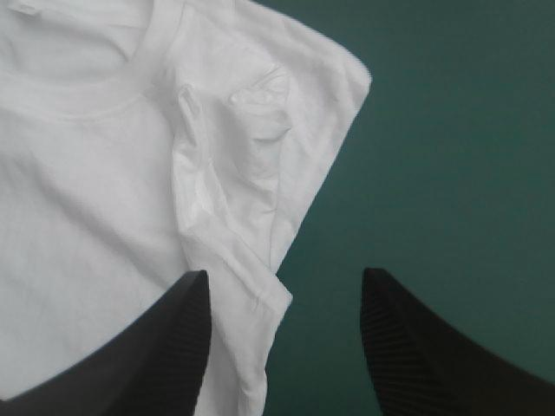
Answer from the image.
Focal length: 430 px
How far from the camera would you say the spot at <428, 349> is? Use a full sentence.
The scene depth at the spot at <428, 349> is 7.8 centimeters.

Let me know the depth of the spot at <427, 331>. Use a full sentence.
From the viewpoint of this photo, the spot at <427, 331> is 8.5 centimeters away.

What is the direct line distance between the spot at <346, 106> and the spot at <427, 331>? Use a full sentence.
From the spot at <346, 106> to the spot at <427, 331> it is 24.2 centimeters.

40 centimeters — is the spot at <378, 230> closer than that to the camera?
Yep

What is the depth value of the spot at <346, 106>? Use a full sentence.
From the viewpoint of this photo, the spot at <346, 106> is 31.0 centimeters away.

